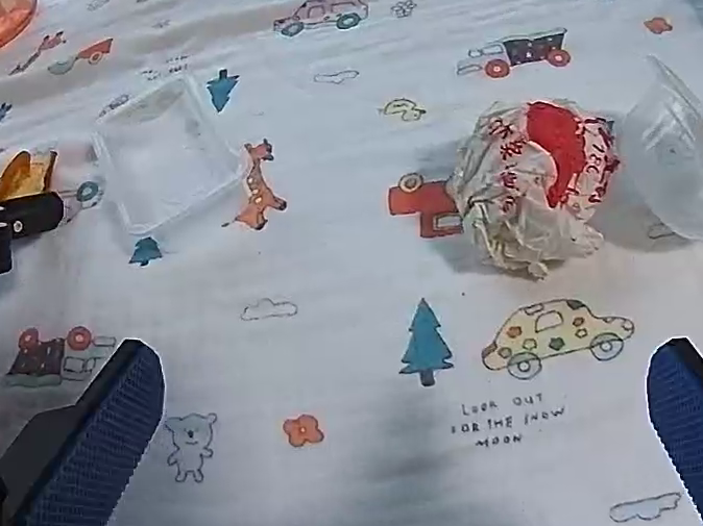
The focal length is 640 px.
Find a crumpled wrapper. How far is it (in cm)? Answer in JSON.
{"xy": [531, 188], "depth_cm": 20.0}
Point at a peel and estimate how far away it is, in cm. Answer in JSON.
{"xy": [28, 175], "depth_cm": 28.8}
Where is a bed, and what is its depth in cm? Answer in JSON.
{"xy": [505, 504], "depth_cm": 17.3}
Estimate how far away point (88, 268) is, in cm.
26.3
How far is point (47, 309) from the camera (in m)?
0.25
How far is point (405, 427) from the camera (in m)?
0.20
